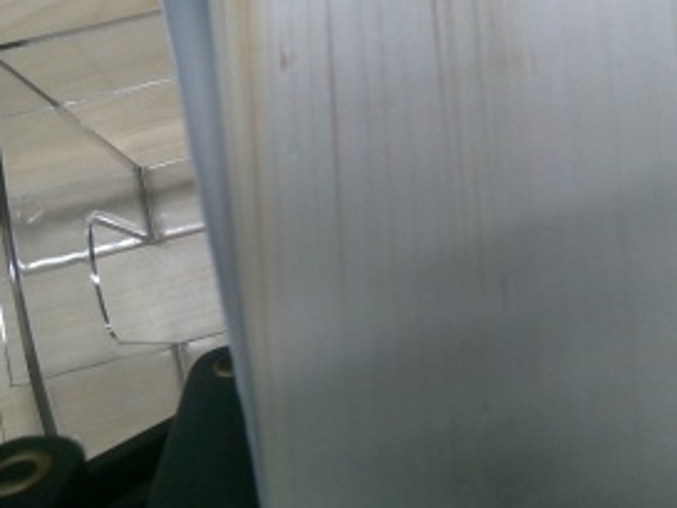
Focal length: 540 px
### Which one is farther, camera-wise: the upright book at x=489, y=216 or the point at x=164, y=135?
The point at x=164, y=135 lies farther out.

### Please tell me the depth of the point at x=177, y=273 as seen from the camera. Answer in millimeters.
Close to 289 mm.

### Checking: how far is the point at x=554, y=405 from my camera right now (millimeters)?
Its depth is about 57 mm.

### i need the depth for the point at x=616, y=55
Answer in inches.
That's 2.1 in.

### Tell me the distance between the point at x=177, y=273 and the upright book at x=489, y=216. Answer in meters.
Just about 0.254 m.

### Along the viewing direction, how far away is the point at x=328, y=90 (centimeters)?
Looks like 5.6 cm.

